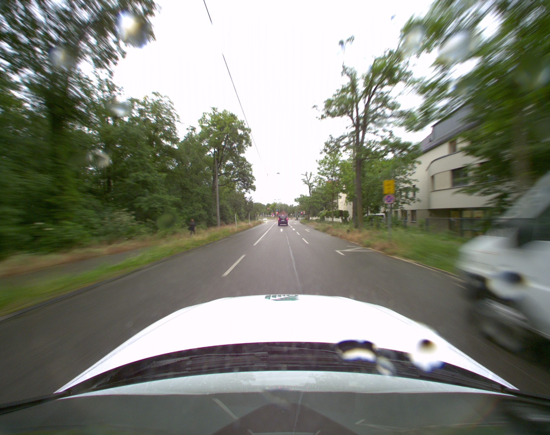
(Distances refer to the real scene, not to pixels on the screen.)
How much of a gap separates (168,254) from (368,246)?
9596mm

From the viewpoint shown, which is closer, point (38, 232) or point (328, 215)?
point (38, 232)

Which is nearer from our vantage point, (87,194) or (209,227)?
(87,194)

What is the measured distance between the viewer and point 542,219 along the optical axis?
2.03 m

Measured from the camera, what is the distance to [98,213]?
1755 centimetres

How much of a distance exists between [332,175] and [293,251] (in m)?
14.4

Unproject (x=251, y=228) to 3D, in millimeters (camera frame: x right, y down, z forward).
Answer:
(-4155, 1844, 31915)

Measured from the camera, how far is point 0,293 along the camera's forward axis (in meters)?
4.25

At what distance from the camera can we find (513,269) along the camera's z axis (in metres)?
2.26

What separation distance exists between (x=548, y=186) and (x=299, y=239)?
1281 cm

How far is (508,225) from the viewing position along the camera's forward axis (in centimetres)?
225

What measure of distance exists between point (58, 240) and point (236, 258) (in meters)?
9.17

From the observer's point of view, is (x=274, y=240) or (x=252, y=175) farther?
(x=252, y=175)

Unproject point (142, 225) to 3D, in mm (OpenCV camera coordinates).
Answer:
(-13145, 887, 19903)

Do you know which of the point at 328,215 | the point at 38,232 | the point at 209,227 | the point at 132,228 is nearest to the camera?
the point at 38,232

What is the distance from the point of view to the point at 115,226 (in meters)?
15.5

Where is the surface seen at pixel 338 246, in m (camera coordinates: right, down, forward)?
(3.23, 1.59, 11.12)

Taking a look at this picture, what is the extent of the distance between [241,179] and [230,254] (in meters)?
29.7

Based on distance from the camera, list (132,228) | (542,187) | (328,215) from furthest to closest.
(328,215) > (132,228) > (542,187)

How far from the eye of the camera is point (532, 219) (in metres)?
2.11

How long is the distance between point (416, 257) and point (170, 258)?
9.54 m

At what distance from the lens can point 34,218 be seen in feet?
36.4

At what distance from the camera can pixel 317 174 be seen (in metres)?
23.7
